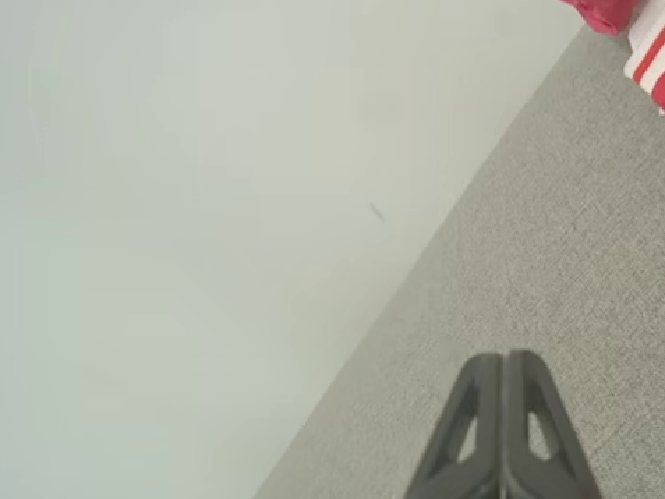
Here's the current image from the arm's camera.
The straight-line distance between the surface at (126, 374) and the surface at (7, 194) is 17.5 centimeters.
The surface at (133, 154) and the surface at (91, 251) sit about 9.3 centimeters from each other.
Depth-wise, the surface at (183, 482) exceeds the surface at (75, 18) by 16.0 centimeters.
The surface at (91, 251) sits 63.6 centimeters from the camera.
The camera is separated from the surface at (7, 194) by 62.0 centimeters.
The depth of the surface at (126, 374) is 68.0 centimeters.
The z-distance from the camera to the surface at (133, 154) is 60.2 centimeters.
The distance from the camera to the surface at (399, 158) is 58.8 centimeters.
